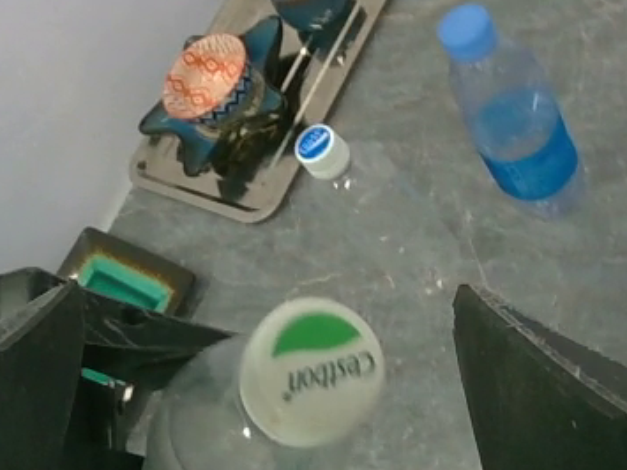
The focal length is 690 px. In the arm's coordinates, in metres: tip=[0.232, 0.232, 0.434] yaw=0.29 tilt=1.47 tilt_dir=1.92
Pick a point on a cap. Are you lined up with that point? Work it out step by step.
Cap: at (313, 370)
Going straight down, the gripper lands at: (311, 331)
Gap right in the picture: about -0.001 m
Gap up in the picture: about -0.009 m
Picture right, in the arm's axes = (cos(yaw), sin(yaw)) = (cos(0.29), sin(0.29)) = (0.958, 0.286)
Picture up, in the arm's axes = (-sin(yaw), cos(yaw)) = (-0.286, 0.958)
Move = gap right * picture right + gap up * picture up = -0.001 * (0.958, 0.286) + (-0.009) * (-0.286, 0.958) = (0.002, -0.009) m
Target = tip + move = (0.232, 0.232) + (0.002, -0.009) = (0.234, 0.223) m
Length of the move = sqrt(0.002^2 + (-0.009)^2) = 0.009 m
Lined up (within 0.02 m)? 0.009 < 0.02, so yes
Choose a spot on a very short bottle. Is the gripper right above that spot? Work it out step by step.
Very short bottle: at (283, 467)
Going straight down, the gripper lands at: (311, 331)
Gap right in the picture: about -0.031 m
Gap up in the picture: about -0.020 m
Picture right, in the arm's axes = (cos(yaw), sin(yaw)) = (cos(0.29), sin(0.29)) = (0.958, 0.286)
Picture up, in the arm's axes = (-sin(yaw), cos(yaw)) = (-0.286, 0.958)
Move = gap right * picture right + gap up * picture up = -0.031 * (0.958, 0.286) + (-0.020) * (-0.286, 0.958) = (-0.024, -0.028) m
Target = tip + move = (0.232, 0.232) + (-0.024, -0.028) = (0.208, 0.204) m
Length of the move = sqrt((-0.024)^2 + (-0.028)^2) = 0.037 m
Lined up (within 0.02 m)? 0.037 >= 0.02, so no
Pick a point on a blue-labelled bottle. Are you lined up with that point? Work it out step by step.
Blue-labelled bottle: at (502, 89)
Going straight down, the gripper lands at: (311, 331)
Gap right in the picture: about 0.026 m
Gap up in the picture: about 0.243 m
Picture right, in the arm's axes = (cos(yaw), sin(yaw)) = (cos(0.29), sin(0.29)) = (0.958, 0.286)
Picture up, in the arm's axes = (-sin(yaw), cos(yaw)) = (-0.286, 0.958)
Move = gap right * picture right + gap up * picture up = 0.026 * (0.958, 0.286) + 0.243 * (-0.286, 0.958) = (-0.045, 0.240) m
Target = tip + move = (0.232, 0.232) + (-0.045, 0.240) = (0.187, 0.472) m
Length of the move = sqrt((-0.045)^2 + 0.240^2) = 0.244 m
Lined up (within 0.02 m)? 0.244 >= 0.02, so no
